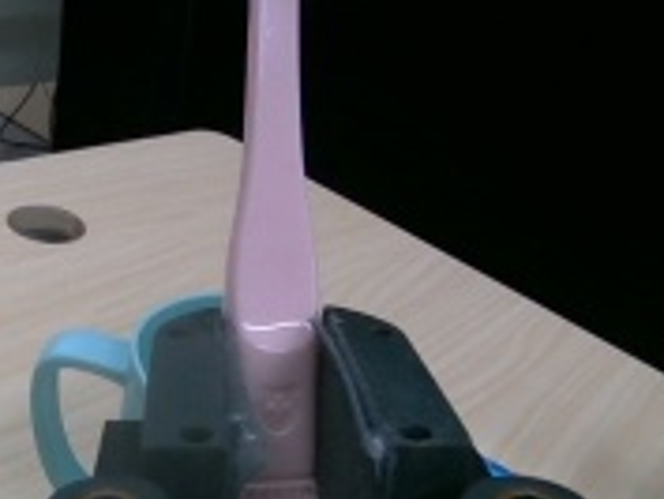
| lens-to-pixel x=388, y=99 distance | 1.073m. |
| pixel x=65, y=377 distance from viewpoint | 0.372m. |
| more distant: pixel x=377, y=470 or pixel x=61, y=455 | Pixel x=61, y=455. |
